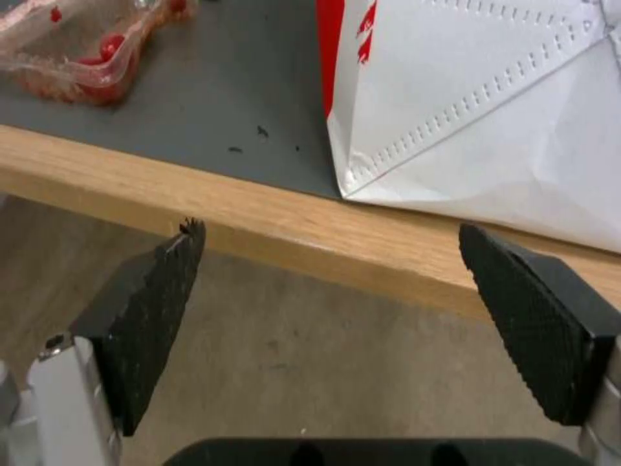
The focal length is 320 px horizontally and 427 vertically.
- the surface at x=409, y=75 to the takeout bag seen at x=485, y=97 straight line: 3.7cm
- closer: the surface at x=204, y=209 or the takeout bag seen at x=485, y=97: The takeout bag seen at x=485, y=97
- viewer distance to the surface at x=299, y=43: 33.5cm
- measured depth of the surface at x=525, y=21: 13.4cm
